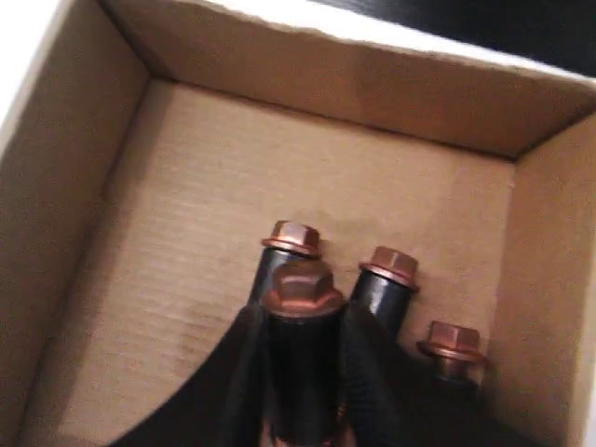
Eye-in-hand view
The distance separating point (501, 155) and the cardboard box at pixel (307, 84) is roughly 0.074 meters.
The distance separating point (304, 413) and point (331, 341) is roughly 0.018 meters.
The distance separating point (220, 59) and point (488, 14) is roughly 0.106 meters.
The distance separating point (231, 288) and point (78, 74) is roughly 0.079 meters.
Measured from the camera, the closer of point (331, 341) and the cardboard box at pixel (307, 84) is point (331, 341).
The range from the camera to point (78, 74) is 0.131 meters.
